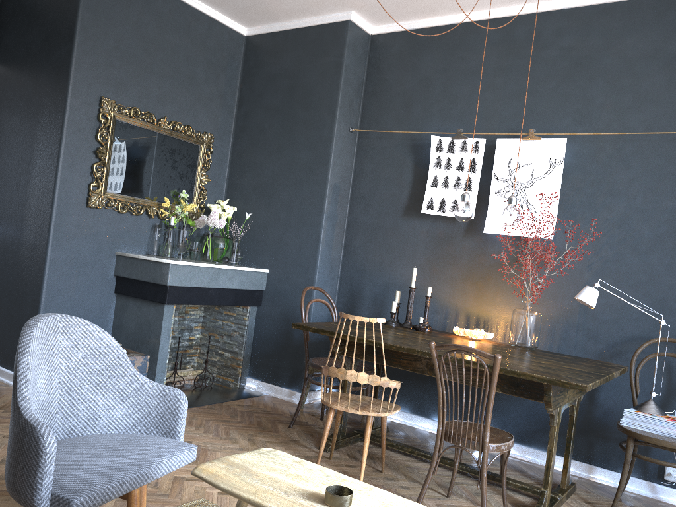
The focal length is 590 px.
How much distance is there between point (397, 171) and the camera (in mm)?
4470

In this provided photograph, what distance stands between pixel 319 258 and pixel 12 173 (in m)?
2.28

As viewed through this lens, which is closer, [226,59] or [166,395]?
[166,395]

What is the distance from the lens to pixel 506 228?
12.6 feet

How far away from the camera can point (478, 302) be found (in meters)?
4.03

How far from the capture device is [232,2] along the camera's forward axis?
454 cm

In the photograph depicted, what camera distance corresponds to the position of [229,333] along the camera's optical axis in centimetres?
478

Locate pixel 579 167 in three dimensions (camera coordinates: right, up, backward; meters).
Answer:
(1.53, 0.61, -3.72)

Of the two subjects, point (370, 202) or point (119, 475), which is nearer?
point (119, 475)

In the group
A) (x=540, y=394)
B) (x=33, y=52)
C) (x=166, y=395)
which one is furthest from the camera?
(x=33, y=52)

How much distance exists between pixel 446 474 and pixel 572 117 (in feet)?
7.72

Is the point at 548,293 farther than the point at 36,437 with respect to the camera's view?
Yes

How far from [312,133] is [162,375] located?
213 centimetres

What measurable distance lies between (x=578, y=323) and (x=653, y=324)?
1.37ft

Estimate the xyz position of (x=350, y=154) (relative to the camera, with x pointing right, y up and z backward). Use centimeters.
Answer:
(10, 86, -465)

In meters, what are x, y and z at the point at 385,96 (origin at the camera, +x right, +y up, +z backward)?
(0.37, 1.31, -4.58)

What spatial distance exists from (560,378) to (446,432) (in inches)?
21.9

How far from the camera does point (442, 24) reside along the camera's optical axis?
4.33 m

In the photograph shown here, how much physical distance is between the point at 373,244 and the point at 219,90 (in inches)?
73.2

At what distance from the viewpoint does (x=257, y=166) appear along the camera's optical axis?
16.1ft

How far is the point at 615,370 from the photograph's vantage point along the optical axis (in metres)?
3.11

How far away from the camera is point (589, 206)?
12.0 ft

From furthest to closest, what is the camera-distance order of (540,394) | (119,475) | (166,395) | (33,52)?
1. (33,52)
2. (540,394)
3. (166,395)
4. (119,475)
